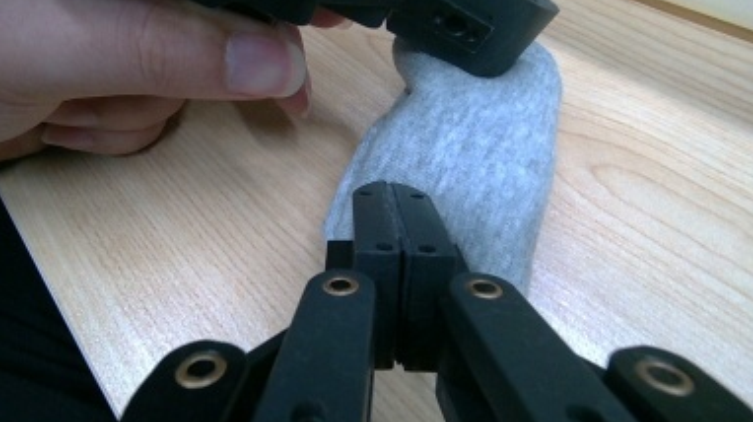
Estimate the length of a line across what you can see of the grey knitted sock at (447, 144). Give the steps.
True size ≈ 4.5 cm
Edge pixels: (374, 125), (553, 173)
Size in the image = √((553 − 374)² + (173 − 125)²) = 185 px
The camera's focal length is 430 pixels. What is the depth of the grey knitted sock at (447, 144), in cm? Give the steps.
Distance from the camera = focal length × true size / size in the image = 430 × 4.5 / 185 = 10.5 cm
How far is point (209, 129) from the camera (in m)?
0.15
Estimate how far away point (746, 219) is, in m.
0.11
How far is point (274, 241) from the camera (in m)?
0.12
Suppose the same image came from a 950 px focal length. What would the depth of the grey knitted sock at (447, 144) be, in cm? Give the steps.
Distance from the camera = focal length × true size / size in the image = 950 × 4.5 / 185 = 23.1 cm
